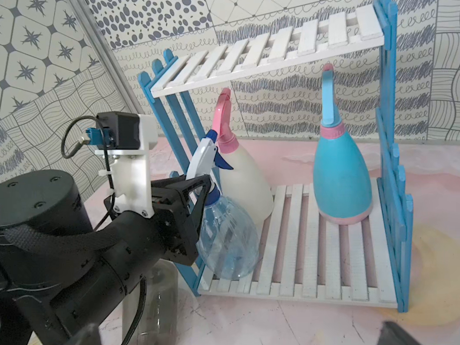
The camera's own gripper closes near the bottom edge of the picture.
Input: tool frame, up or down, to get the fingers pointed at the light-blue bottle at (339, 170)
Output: It's down in the gripper's frame.
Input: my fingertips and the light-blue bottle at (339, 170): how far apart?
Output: The gap is 0.341 meters.
